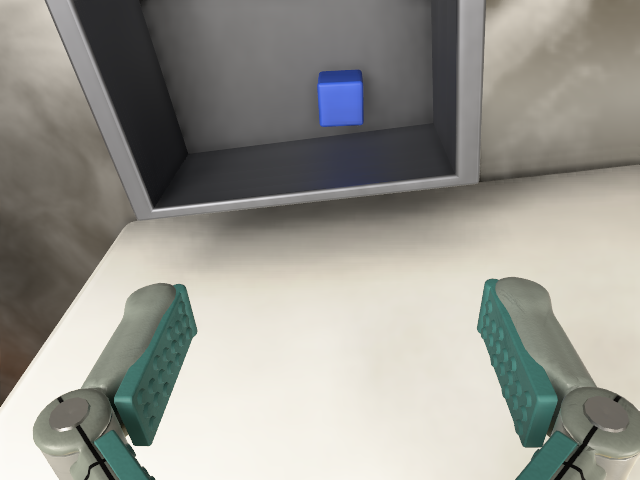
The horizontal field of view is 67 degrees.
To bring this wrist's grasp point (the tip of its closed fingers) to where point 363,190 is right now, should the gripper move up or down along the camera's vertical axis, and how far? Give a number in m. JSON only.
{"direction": "up", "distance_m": 0.040}

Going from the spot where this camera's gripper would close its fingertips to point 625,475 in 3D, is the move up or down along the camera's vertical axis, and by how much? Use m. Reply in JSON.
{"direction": "down", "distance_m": 0.023}

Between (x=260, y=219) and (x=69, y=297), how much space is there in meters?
0.194

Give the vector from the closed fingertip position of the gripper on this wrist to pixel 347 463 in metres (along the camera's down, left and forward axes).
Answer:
(0.064, -0.006, 0.054)

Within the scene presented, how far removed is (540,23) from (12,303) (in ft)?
1.447

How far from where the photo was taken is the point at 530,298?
0.341 feet

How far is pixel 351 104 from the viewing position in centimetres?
26.7

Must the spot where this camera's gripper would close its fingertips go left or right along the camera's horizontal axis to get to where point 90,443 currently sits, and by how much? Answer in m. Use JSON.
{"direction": "left", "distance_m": 0.042}

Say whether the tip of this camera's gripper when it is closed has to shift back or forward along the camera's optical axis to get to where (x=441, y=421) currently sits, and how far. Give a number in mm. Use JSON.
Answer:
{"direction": "forward", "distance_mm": 62}

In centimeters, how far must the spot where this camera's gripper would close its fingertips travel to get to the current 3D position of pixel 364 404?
8.9

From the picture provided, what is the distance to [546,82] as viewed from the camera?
0.289 metres

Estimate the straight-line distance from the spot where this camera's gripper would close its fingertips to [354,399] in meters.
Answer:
0.090

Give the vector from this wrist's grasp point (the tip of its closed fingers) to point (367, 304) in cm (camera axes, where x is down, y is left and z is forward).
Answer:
(1.6, -2.0, 12.1)

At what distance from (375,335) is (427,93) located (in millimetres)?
151

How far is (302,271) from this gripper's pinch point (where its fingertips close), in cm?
15.1

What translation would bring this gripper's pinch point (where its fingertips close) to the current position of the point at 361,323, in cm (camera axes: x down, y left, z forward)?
(2.4, -1.6, 11.0)

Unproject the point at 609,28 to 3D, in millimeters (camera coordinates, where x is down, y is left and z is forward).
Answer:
(-118, -162, 272)

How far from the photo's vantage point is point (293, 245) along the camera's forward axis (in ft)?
0.961

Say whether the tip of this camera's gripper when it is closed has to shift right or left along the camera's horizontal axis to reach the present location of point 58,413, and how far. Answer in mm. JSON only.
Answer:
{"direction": "left", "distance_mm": 49}

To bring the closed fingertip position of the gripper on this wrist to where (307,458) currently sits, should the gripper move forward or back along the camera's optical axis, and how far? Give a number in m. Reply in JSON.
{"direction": "forward", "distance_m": 0.057}
